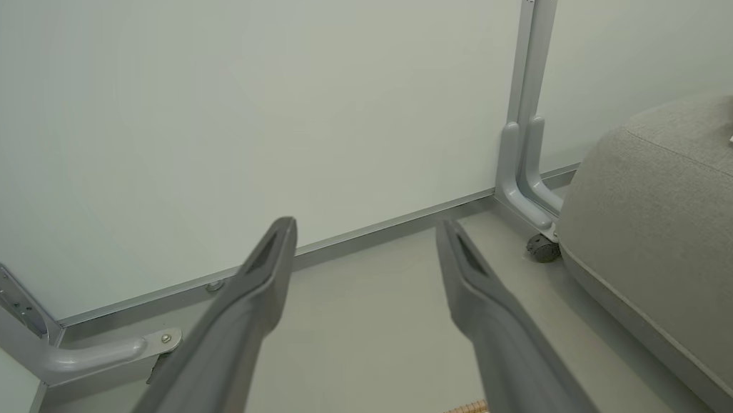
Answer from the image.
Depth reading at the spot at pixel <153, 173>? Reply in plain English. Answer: It's about 521 mm away.
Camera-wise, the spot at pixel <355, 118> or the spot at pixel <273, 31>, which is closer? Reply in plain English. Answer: Going with the spot at pixel <273, 31>.
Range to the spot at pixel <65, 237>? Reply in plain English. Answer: About 516 mm from the camera.
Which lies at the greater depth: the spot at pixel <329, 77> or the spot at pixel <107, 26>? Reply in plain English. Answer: The spot at pixel <329, 77> is further.
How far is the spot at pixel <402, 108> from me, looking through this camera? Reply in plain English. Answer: Its depth is about 622 mm.
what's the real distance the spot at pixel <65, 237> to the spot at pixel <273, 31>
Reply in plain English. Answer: About 449 mm.
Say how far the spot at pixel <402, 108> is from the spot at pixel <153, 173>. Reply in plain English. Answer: 420 mm or so.
